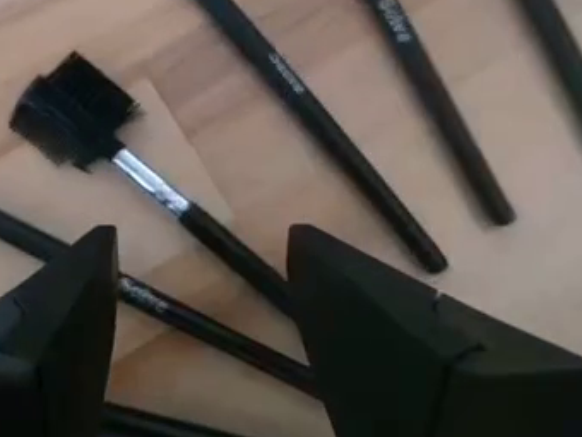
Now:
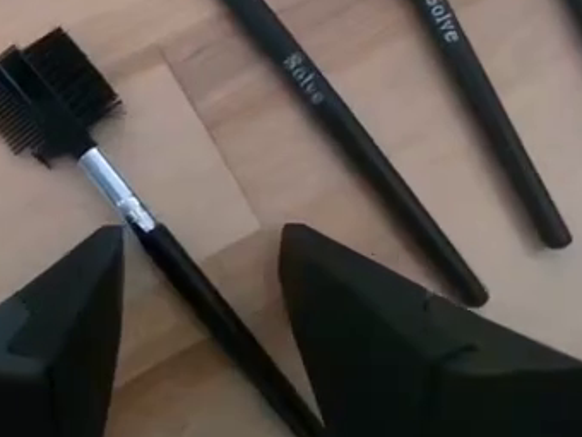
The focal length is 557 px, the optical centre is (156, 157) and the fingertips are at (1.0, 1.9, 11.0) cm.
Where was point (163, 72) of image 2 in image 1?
[148, 85]
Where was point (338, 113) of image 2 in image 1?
[310, 108]
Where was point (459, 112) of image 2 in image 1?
[414, 106]
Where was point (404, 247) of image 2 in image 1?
[375, 227]
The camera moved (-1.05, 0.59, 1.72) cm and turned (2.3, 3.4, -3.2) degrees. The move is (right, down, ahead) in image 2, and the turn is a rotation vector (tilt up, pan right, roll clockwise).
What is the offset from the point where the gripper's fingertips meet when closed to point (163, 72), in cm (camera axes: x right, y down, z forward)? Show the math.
In image 1: (148, 85)
Lens distortion: small
Corrected for the turn = (148, 85) rotated by (-2.3, -3.4, 3.2) degrees = (118, 106)
Disparity in x = 118 - 163 = -45 px
Pixels from centre = 118 - 156 = -38 px
Depth = (focal length * move right - pixels from centre * move ahead) / disparity = (557 * (-1.05) - (-38) * 1.72) / (-45) = (-584.85 - (-65.36)) / (-45) = -519.49 / (-45) = 11.5 cm
Right of the camera = (x - centre x) * depth / focal length = (163 - 156) * 11.5 / 557 = 0.1 cm
Down from the camera = (y - centre y) * depth / focal length = (72 - 157) * 11.5 / 557 = -1.8 cm
From the fingertips = (right, down, depth) - fingertips = (0.1, -1.8, 11.5) - (1.0, 1.9, 11.0) = (-0.9, -3.7, 0.5) cm
If I closed now, would that point be between the fingertips? no
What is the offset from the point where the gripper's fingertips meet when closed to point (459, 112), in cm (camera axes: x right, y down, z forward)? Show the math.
In image 1: (414, 106)
Lens distortion: small
Corrected for the turn = (414, 106) rotated by (-2.3, -3.4, 3.2) degrees = (376, 143)
Disparity in x = 376 - 459 = -83 px
Pixels from centre = 376 - 156 = 220 px
Depth = (focal length * move right - pixels from centre * move ahead) / disparity = (557 * (-1.05) - 220 * 1.72) / (-83) = (-584.85 - 378.4) / (-83) = -963.25 / (-83) = 11.6 cm
Right of the camera = (x - centre x) * depth / focal length = (459 - 156) * 11.6 / 557 = 6.3 cm
Down from the camera = (y - centre y) * depth / focal length = (112 - 157) * 11.6 / 557 = -0.9 cm
From the fingertips = (right, down, depth) - fingertips = (6.3, -0.9, 11.6) - (1.0, 1.9, 11.0) = (5.3, -2.8, 0.6) cm
If I closed now, would that point be between the fingertips? no
